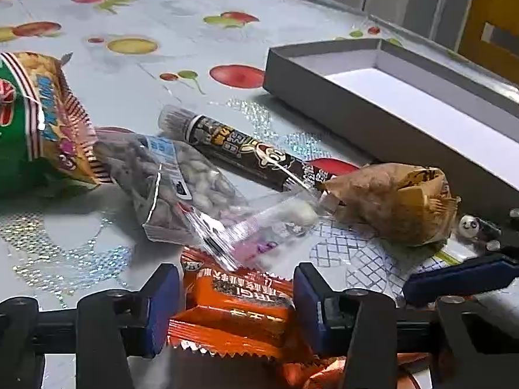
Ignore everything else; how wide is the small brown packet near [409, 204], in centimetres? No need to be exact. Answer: 4
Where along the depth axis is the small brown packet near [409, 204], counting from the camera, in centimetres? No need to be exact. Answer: 23
